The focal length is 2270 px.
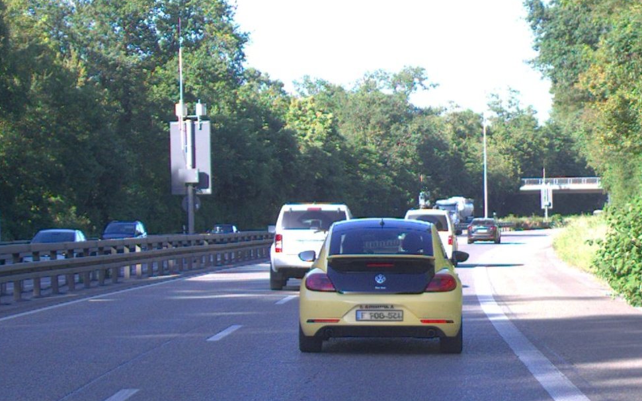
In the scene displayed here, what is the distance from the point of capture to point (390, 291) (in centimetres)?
2310

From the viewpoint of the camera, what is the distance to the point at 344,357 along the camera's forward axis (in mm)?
23164

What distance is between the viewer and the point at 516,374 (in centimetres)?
2097

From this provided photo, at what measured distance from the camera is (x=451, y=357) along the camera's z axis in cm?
2335

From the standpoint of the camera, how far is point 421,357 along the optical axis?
23.5m

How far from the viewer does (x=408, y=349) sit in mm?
24783
